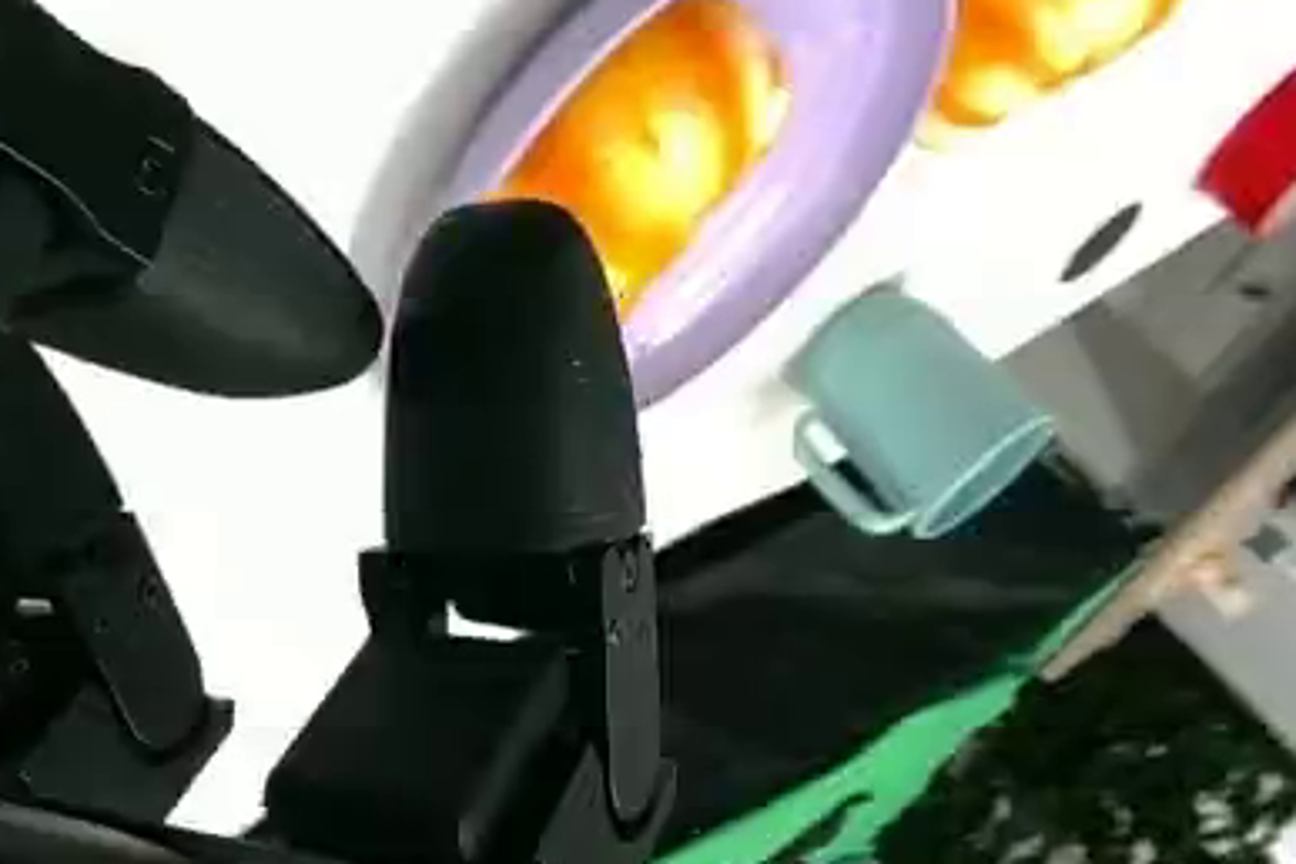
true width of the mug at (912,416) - 112mm.
